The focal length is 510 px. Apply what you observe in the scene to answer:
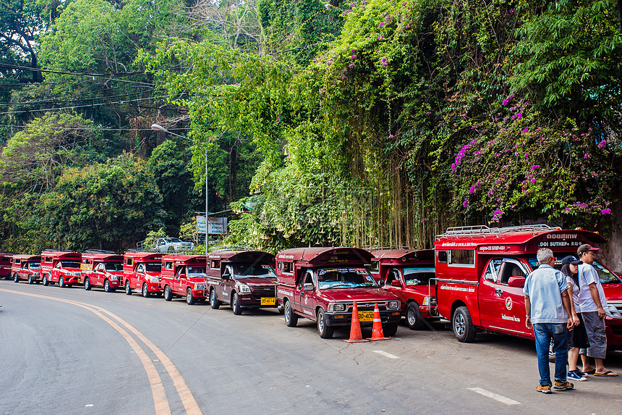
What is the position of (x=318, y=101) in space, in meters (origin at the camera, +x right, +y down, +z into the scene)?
(0.25, -3.48, 16.67)

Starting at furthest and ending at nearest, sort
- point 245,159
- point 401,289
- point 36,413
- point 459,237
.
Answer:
point 245,159 → point 401,289 → point 459,237 → point 36,413

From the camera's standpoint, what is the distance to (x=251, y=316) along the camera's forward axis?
56.1 feet

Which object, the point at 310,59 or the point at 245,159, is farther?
the point at 245,159

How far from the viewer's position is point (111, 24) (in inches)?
1922

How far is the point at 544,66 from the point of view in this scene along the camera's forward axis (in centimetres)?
1150

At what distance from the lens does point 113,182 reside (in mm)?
41094

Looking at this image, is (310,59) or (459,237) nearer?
(459,237)

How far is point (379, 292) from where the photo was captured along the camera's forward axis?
40.3ft

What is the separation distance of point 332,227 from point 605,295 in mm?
14376

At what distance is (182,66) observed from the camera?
47.6m

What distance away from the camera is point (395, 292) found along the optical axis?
14414 millimetres

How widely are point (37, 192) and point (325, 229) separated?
33.1 metres

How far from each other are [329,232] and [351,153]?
5.69 metres

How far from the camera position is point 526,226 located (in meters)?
10.7

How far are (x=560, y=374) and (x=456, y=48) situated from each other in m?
11.2

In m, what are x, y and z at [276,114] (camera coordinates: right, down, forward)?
(-1.17, -3.17, 17.44)

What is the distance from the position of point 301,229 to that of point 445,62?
34.5 feet

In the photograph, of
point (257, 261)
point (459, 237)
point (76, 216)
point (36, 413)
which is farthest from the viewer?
point (76, 216)

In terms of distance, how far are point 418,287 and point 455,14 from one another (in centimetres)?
808

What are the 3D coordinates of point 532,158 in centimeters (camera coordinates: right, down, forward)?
(532, -118, 1224)

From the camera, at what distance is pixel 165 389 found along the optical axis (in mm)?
7234

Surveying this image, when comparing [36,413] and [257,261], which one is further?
[257,261]
